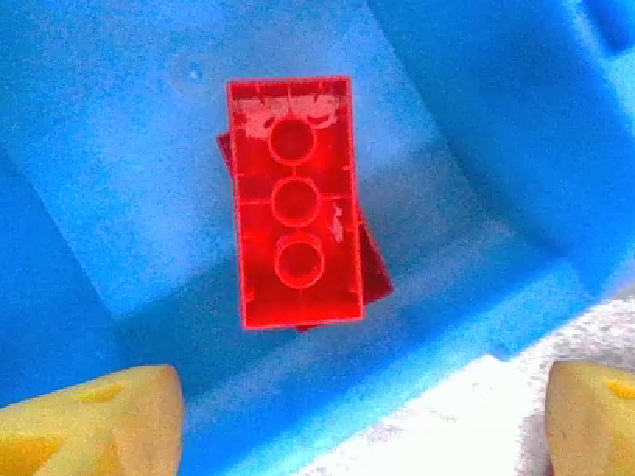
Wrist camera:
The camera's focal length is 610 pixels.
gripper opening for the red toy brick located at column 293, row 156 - 3 centimetres.
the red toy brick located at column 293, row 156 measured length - 6 centimetres.
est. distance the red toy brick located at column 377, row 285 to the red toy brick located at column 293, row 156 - 5 centimetres.
